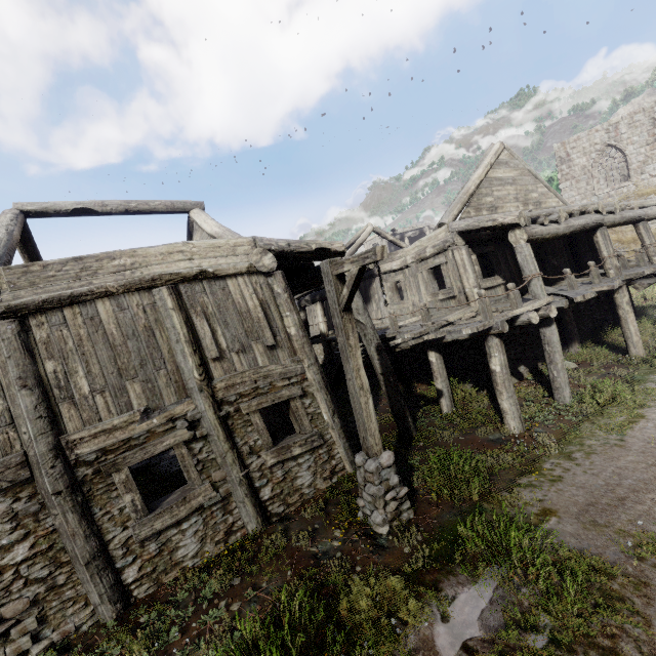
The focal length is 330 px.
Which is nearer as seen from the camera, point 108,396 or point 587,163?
point 108,396

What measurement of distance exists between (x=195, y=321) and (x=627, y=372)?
503 inches

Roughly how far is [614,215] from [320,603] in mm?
15426

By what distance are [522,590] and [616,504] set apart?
7.54 feet

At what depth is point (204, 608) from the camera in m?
4.97

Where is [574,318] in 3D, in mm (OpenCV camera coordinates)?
(10604, -419, 14109)

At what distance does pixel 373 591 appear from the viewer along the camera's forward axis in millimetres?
4402

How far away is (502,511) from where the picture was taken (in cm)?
544

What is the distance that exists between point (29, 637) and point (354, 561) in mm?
4796

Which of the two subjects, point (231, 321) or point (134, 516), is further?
point (231, 321)

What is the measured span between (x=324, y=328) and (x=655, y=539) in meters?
13.2

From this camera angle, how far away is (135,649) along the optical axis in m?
4.45

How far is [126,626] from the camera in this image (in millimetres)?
4984

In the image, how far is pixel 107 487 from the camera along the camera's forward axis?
5473mm

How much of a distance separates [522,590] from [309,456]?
4.40m

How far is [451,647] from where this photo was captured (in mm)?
3539

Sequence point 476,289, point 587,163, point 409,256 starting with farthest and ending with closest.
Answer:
point 587,163, point 409,256, point 476,289

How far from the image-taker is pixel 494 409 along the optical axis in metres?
9.80

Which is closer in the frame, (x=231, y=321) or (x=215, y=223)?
(x=231, y=321)

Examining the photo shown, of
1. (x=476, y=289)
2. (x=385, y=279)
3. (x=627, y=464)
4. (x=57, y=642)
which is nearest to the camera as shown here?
(x=57, y=642)

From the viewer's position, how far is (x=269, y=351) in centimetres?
727

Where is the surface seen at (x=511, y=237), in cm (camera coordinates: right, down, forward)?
(546, -269, 973)

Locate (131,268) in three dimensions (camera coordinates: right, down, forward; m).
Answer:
(-3.69, -1.13, 6.17)
